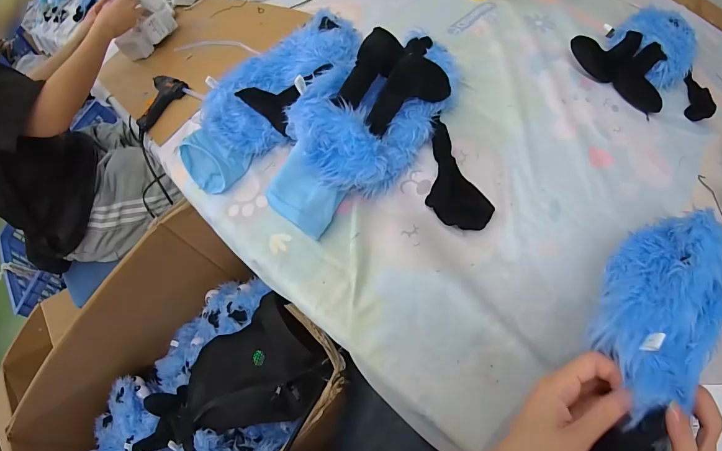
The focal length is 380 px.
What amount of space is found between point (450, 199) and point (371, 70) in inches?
6.20

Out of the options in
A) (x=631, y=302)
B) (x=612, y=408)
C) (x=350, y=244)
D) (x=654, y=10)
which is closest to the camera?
(x=612, y=408)

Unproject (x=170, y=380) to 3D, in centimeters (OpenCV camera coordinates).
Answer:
(-38.4, 30.0, 64.6)

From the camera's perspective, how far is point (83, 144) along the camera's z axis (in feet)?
2.123

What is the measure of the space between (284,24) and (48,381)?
2.605ft

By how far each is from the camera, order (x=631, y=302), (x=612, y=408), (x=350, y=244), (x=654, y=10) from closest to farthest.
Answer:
(x=612, y=408) < (x=631, y=302) < (x=350, y=244) < (x=654, y=10)

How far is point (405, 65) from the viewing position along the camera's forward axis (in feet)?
1.223

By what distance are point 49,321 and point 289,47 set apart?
105.9 cm

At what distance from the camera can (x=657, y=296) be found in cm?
19.9

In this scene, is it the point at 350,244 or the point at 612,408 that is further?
the point at 350,244

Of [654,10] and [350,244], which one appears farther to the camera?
[654,10]

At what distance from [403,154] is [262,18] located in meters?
0.463

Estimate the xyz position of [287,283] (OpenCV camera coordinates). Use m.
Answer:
(-0.075, 0.058, 0.382)

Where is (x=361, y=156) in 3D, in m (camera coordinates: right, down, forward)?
(0.001, -0.066, 0.362)

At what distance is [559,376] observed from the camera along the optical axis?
0.696ft

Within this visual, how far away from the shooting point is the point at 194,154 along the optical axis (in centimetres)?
45.0

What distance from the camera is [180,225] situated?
582mm

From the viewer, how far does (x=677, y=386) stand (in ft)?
0.514

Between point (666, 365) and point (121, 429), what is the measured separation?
799 millimetres

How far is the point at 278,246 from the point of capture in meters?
0.399

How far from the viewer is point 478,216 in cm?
36.2

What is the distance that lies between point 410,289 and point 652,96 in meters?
0.418
